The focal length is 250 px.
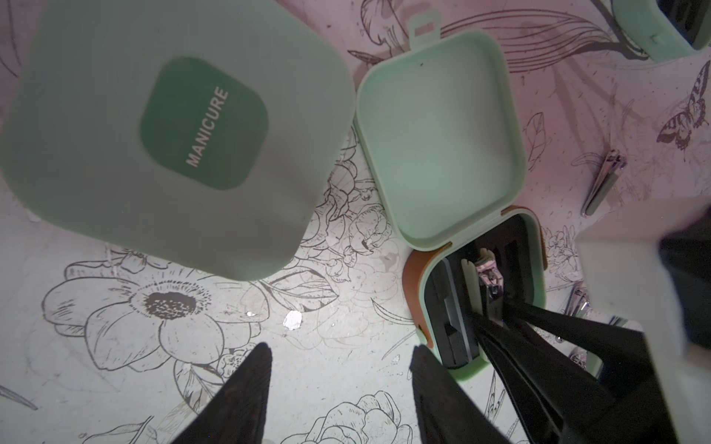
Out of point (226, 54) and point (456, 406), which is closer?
point (456, 406)

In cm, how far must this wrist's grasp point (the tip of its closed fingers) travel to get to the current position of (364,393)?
11.3

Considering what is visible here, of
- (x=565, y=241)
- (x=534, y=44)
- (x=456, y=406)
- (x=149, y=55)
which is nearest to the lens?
(x=456, y=406)

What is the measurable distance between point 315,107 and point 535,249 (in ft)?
0.629

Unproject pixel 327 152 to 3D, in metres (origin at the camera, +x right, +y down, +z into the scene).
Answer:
(-0.008, -0.028, 0.114)

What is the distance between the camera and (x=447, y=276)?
0.554ft

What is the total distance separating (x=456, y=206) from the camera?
0.176 metres

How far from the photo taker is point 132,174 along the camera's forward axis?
0.092 metres

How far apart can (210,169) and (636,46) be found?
0.332m

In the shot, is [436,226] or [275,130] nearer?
[275,130]

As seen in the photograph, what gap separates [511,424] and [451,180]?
0.843ft

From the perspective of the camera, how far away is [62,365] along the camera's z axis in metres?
0.121

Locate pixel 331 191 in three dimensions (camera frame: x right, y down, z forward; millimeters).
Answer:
(-7, -15, 147)

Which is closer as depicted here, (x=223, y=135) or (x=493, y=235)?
(x=223, y=135)

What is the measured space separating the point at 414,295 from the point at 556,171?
0.514ft

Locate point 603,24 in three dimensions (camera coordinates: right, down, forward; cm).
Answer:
(19.8, -13.7, 18.9)

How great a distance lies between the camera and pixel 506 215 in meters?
0.177

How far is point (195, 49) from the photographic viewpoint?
91mm

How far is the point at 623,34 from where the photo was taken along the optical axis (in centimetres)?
19.7

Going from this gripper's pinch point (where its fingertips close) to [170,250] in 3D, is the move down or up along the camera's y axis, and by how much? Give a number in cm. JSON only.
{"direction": "up", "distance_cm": 3.8}

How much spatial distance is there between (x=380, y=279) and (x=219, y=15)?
15.1cm

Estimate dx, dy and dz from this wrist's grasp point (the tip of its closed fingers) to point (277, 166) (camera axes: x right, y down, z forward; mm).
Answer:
(-29, -72, 13)

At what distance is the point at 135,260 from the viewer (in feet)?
0.401

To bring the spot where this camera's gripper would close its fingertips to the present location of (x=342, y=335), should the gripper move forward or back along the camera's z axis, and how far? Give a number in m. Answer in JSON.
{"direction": "forward", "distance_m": 0.073}

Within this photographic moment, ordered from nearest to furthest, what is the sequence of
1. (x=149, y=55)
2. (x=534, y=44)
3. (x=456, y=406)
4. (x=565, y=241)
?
(x=456, y=406) → (x=149, y=55) → (x=534, y=44) → (x=565, y=241)

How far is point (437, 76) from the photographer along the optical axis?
153 mm

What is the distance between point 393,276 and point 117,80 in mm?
164
